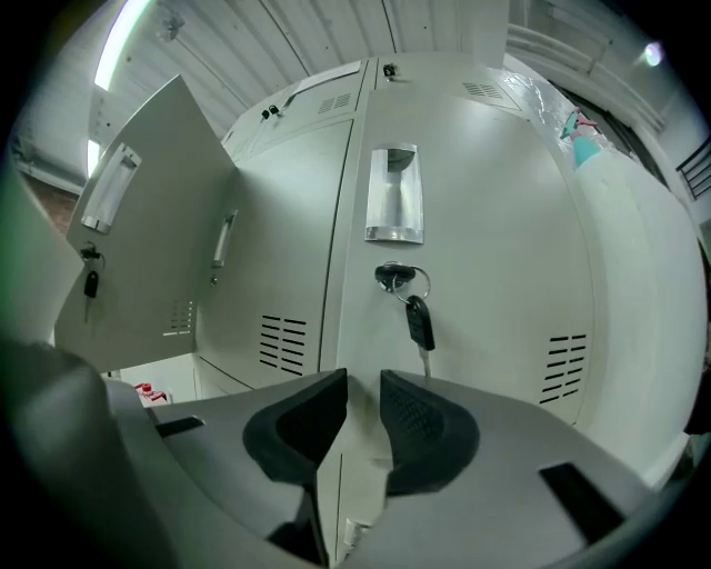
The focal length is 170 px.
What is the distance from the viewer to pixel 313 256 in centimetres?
18.3

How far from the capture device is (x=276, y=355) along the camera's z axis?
0.583 ft

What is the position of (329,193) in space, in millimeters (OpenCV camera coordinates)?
(-36, -116, 193)

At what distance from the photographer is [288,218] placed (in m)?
0.21

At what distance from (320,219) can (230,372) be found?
0.26 m

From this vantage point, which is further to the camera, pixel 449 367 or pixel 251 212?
pixel 251 212

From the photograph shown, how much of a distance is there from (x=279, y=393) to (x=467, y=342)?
0.14 m

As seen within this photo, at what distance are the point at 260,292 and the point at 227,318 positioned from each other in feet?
0.28

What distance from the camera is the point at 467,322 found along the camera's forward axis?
0.395ft

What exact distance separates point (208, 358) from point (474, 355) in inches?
15.08

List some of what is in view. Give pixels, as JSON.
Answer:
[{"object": "recessed chrome handle", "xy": [394, 195]}]

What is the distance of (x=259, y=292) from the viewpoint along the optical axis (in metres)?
0.20

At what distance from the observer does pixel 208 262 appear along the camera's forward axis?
0.26 meters

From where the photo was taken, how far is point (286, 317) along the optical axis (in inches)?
7.12

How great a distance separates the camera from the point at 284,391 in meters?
0.07

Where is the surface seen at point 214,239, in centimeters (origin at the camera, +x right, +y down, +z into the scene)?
(-28.4, -9.2, 26.6)

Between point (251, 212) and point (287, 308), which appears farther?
point (251, 212)

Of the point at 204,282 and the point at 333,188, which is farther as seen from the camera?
the point at 204,282
